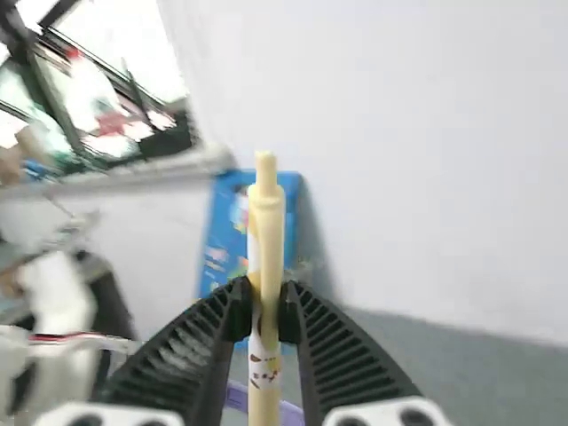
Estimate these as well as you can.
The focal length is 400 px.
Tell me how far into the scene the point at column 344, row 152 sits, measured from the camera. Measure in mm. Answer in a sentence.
The distance between the lens and the point at column 344, row 152 is 540 millimeters.
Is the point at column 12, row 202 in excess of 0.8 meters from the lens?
Yep
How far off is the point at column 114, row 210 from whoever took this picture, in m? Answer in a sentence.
The distance from the camera to the point at column 114, row 210 is 1.079 meters.
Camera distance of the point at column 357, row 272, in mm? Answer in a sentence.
Looking through the camera, the point at column 357, row 272 is about 602 millimeters away.
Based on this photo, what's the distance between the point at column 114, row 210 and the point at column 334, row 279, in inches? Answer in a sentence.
From the point at column 114, row 210 to the point at column 334, row 279 it is 28.0 inches.
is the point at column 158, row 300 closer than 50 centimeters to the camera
Nope
